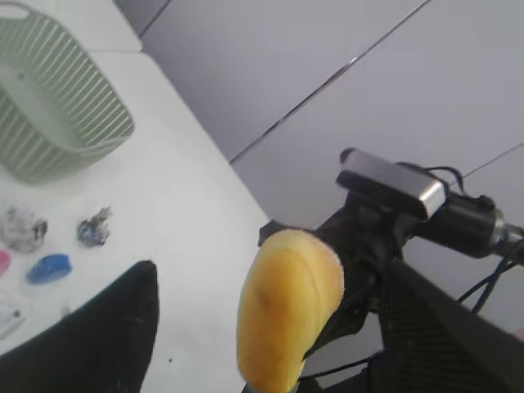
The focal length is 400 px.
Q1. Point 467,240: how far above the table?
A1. 36.6 centimetres.

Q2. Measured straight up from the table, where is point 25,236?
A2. 2.3 centimetres.

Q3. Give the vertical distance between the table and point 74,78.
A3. 4.9 centimetres.

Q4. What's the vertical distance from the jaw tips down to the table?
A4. 36.2 centimetres.

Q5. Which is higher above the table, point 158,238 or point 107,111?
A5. Point 107,111.

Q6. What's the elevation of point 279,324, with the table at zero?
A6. 30.5 centimetres.

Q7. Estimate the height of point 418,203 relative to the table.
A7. 36.7 centimetres.

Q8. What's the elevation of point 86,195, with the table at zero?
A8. 0.0 centimetres.

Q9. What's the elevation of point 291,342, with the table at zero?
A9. 30.4 centimetres.

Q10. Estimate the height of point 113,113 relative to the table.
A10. 6.9 centimetres.

